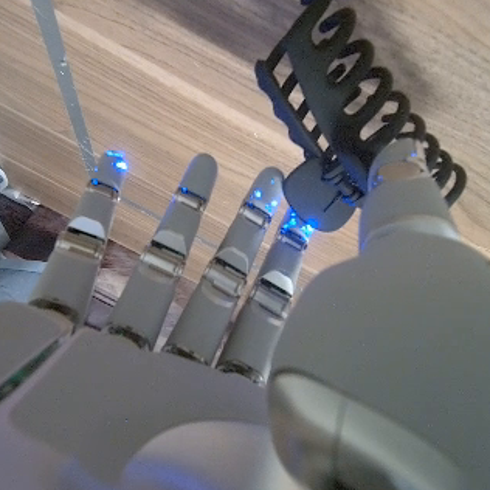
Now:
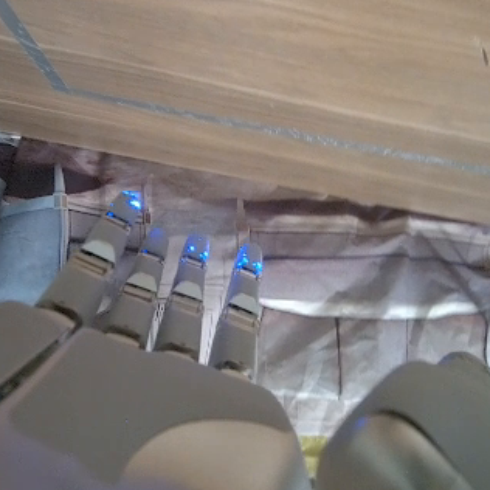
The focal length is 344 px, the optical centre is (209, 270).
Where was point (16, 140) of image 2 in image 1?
[34, 205]
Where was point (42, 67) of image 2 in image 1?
[88, 166]
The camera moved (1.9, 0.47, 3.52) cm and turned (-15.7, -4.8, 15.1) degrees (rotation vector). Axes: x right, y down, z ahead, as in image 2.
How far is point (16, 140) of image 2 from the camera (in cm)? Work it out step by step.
Match in image 1: (34, 205)
Lens distortion: small, but non-square pixels can throw off triangulation
Depth by eye ≈ 65.3 cm
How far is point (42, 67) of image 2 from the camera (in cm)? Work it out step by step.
Match in image 1: (88, 166)
Lens distortion: small, but non-square pixels can throw off triangulation
Depth by eye ≈ 37.4 cm
